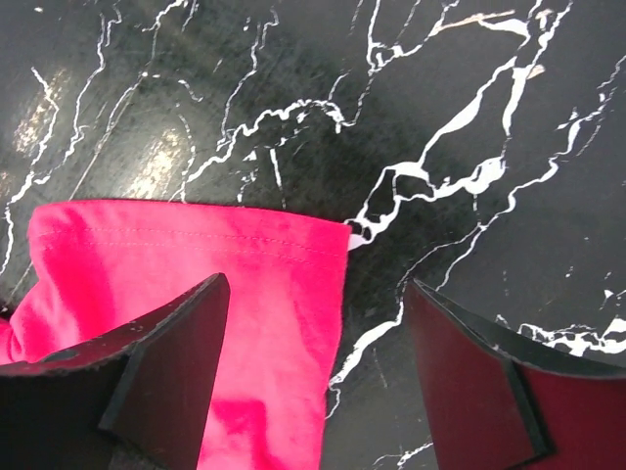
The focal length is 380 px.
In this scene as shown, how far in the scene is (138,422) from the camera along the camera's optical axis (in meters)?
0.08

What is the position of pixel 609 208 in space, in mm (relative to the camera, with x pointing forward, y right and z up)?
(178, 137, 15)

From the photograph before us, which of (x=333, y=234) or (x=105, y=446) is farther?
(x=333, y=234)

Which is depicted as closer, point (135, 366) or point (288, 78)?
point (135, 366)

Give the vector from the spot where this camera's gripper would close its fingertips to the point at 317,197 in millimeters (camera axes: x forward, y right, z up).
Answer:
(32, 2, 39)

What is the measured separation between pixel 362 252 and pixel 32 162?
16.6 cm

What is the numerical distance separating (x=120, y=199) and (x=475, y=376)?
0.17m

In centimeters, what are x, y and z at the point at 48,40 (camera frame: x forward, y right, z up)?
(17.4, -12.3, 9.1)

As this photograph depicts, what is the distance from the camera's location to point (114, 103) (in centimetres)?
17.8

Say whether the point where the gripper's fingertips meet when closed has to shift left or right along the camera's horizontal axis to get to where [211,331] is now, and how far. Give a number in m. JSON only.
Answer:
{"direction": "left", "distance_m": 0.033}

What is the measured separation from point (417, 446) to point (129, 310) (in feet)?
0.54

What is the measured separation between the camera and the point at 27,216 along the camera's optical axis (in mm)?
188

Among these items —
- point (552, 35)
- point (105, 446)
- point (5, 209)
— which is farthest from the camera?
point (5, 209)

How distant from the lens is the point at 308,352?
18.9 centimetres

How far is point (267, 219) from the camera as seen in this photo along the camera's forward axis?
183mm

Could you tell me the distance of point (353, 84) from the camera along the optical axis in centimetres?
17.2

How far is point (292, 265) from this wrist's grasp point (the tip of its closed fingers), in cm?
3.7

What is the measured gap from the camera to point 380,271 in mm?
187

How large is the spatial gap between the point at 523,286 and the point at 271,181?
0.13 m

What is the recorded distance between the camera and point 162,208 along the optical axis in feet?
0.60

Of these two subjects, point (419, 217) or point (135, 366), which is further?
point (419, 217)

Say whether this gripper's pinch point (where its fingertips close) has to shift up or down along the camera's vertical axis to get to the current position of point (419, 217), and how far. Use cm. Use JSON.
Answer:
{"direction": "up", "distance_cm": 2.9}

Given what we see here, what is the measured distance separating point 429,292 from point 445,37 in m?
0.12

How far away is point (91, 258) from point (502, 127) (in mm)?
201

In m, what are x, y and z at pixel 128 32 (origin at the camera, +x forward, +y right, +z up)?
(0.172, -0.085, 0.094)

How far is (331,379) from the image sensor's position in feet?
0.65

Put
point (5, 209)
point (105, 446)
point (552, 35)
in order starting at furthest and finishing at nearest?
point (5, 209)
point (552, 35)
point (105, 446)
